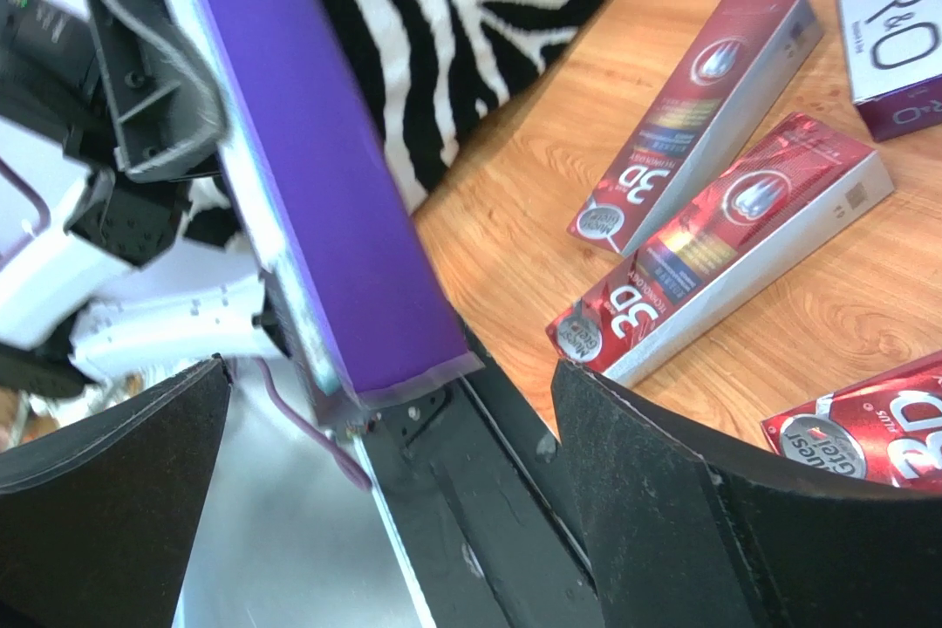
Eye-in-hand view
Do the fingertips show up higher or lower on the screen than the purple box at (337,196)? Lower
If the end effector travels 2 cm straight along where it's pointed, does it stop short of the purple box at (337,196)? Yes
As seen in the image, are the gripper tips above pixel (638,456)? Yes
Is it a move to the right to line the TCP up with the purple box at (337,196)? No
